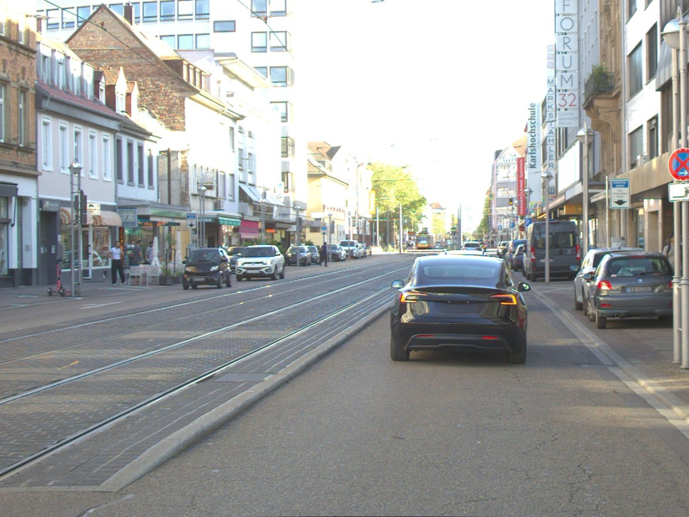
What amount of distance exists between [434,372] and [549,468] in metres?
8.25

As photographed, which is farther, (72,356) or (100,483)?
(72,356)

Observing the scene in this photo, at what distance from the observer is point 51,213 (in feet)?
188

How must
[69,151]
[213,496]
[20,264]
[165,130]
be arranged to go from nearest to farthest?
[213,496]
[20,264]
[69,151]
[165,130]

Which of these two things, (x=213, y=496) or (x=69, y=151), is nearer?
(x=213, y=496)

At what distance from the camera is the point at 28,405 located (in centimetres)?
1433

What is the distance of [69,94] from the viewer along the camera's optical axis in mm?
59488

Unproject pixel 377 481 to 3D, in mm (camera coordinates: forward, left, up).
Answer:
(9876, -218, -1478)

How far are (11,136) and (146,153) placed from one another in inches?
824

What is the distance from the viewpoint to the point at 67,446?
11.4 meters

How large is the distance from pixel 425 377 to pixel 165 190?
199ft

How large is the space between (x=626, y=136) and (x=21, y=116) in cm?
2614

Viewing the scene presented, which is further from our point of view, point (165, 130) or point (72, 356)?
point (165, 130)

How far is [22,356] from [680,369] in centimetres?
903

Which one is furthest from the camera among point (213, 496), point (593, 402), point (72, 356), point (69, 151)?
point (69, 151)

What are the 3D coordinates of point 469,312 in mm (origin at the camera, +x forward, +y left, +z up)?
(18813, -1590, -687)

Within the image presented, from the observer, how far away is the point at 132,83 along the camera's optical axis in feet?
243

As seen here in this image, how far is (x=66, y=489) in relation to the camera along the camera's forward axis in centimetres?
921

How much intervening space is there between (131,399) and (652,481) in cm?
620

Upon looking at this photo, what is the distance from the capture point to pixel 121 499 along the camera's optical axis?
29.2 ft

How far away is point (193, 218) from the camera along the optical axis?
76.5 meters

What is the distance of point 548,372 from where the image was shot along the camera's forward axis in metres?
19.3

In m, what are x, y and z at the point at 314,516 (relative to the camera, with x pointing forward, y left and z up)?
(8.48, 0.17, -1.47)
